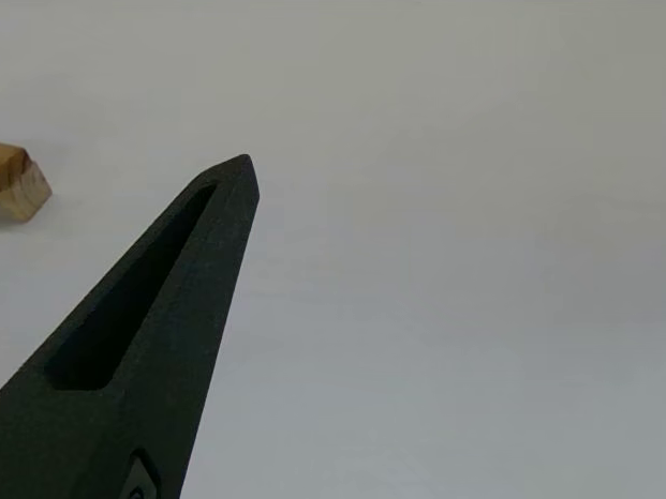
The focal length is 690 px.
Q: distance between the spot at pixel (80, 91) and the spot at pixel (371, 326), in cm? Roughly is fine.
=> 35 centimeters
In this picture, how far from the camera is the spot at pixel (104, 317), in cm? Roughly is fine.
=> 9 centimeters
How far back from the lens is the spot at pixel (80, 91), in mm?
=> 588 millimeters
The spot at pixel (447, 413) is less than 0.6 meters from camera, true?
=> yes
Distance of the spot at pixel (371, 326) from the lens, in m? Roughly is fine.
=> 0.38 meters
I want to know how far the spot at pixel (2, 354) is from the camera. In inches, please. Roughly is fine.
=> 16 inches
